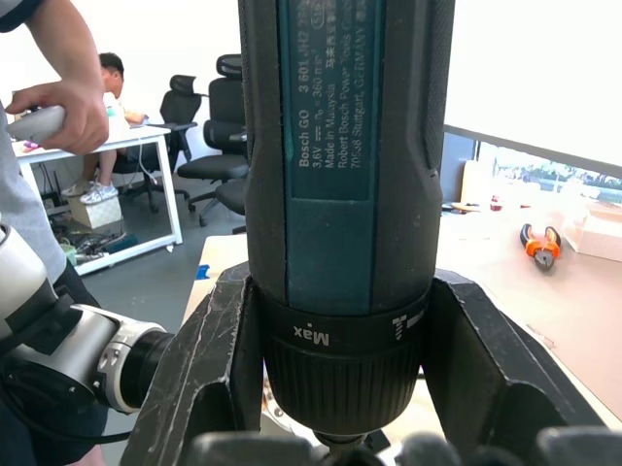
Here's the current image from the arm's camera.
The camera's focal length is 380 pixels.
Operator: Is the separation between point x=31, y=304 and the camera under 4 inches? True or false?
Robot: False.
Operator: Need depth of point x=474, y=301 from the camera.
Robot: Close to 2.8 inches.
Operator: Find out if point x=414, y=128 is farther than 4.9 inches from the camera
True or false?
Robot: False.
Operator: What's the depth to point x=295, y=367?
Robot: Maybe 3.1 inches.
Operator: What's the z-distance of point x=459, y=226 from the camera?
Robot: It's about 28.1 inches away.
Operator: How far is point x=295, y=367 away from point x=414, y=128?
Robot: Best guess: 2.0 inches.
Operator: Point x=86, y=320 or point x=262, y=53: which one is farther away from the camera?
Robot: The farther one is point x=86, y=320.
